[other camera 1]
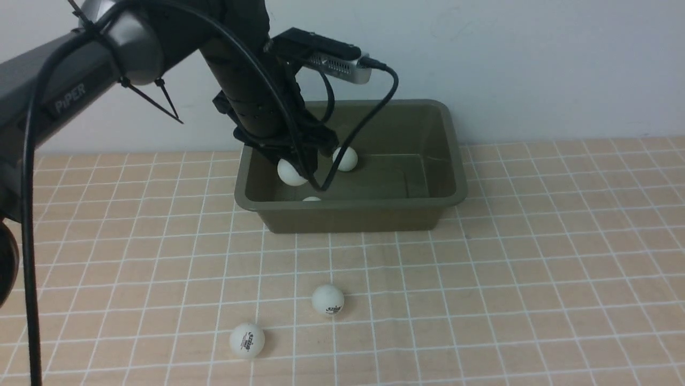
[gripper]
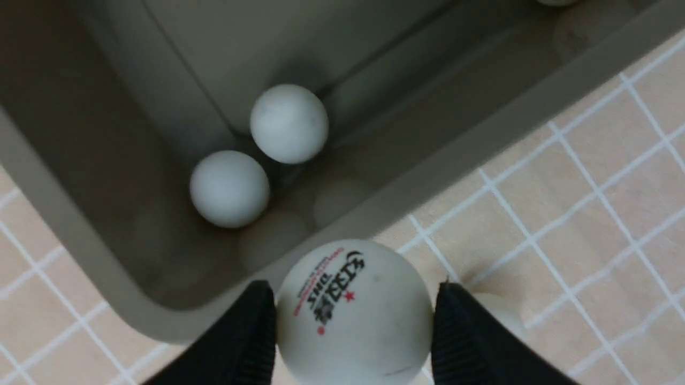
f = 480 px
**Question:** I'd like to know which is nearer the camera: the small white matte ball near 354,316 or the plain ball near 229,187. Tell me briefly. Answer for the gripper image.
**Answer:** The small white matte ball, I think.

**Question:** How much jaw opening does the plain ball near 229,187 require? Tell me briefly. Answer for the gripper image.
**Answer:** Maybe 1.6 inches.

